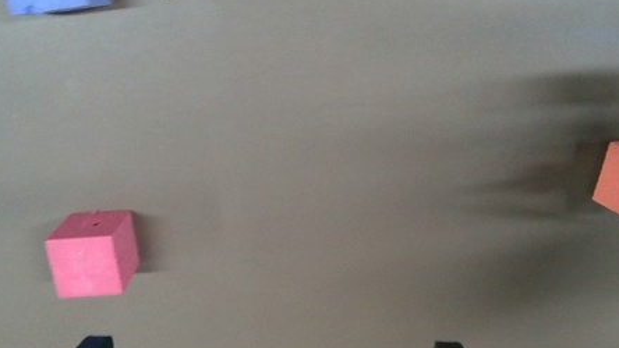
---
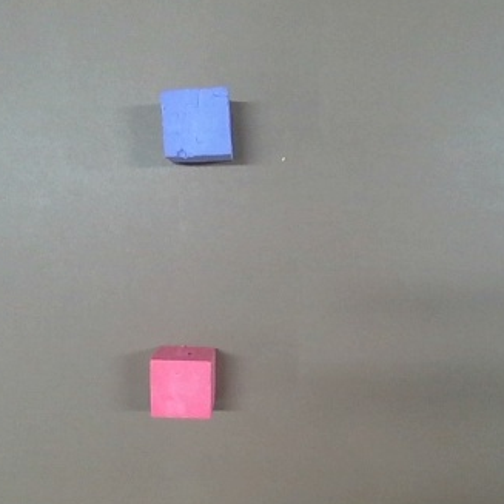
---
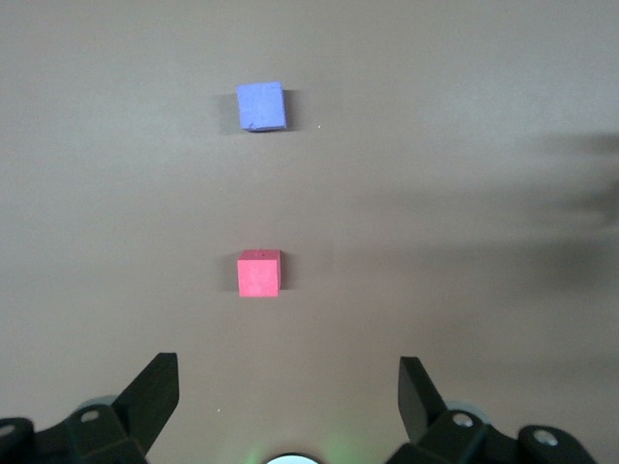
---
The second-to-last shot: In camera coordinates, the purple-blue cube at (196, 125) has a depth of 539 millimetres.
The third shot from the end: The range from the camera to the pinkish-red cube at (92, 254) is 478 millimetres.
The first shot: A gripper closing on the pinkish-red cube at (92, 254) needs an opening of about 84 millimetres.
